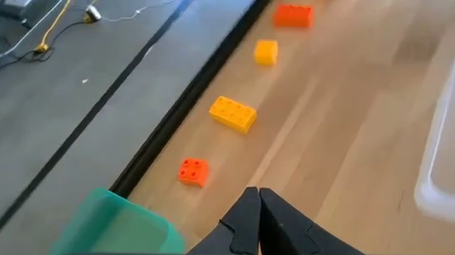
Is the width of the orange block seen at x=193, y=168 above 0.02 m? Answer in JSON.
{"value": true}
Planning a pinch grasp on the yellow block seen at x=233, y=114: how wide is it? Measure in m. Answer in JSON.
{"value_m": 0.037}
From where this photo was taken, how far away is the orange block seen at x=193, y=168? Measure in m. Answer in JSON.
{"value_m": 0.376}
